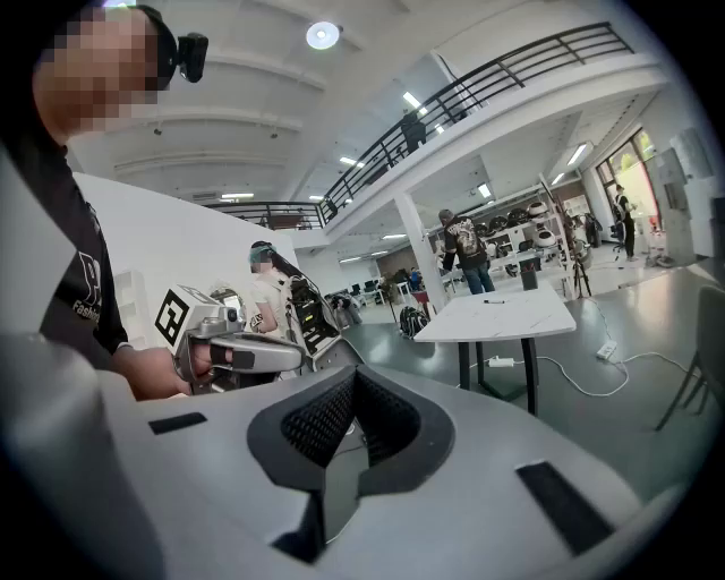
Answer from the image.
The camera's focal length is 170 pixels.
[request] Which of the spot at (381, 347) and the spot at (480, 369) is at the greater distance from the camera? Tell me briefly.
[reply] The spot at (381, 347) is farther.
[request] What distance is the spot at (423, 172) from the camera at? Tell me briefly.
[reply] It's 2.40 metres away.
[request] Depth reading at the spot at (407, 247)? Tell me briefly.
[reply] Estimated at 5.95 metres.
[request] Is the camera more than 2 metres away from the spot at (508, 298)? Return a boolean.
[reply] false
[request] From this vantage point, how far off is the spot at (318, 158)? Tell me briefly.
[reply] Roughly 4.32 metres.
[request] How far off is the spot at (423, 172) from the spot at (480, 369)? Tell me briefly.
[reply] I get 2.80 metres.
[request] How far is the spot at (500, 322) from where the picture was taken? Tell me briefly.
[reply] It's 0.63 metres away.
